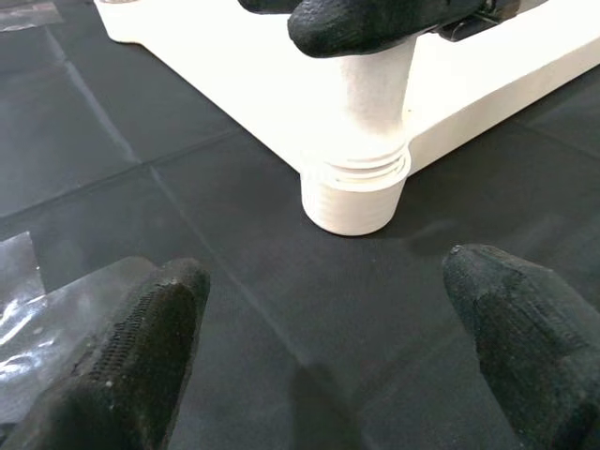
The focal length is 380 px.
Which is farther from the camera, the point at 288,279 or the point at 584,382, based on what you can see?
the point at 288,279

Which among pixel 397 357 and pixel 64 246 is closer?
pixel 397 357

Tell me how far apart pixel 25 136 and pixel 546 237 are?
0.359 meters

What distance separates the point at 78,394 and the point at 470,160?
0.826 feet

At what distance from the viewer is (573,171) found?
0.248 meters

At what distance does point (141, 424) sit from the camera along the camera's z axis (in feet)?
0.204

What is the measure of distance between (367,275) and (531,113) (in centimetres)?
20.7

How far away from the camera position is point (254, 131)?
0.872 feet

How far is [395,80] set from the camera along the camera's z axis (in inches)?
5.68

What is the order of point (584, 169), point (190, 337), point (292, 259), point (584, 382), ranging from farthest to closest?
point (584, 169) > point (292, 259) > point (190, 337) > point (584, 382)

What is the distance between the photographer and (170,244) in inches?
8.15

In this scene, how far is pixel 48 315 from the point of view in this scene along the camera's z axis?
0.577 ft

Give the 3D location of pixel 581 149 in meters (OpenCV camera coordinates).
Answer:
(0.194, -0.053, 0.263)

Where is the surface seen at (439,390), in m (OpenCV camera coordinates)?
(0.054, 0.066, 0.151)

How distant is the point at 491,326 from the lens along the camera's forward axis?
7.9 cm

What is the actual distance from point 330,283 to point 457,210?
3.61 inches

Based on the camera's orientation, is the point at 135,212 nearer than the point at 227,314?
No

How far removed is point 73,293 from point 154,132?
145 mm

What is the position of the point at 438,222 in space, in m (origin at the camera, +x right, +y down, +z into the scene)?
(0.076, -0.001, 0.214)

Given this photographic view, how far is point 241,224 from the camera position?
21.6 cm

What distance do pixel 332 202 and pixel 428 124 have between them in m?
0.071

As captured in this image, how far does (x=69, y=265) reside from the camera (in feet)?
0.646

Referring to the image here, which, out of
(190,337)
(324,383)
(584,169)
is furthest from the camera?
(584,169)
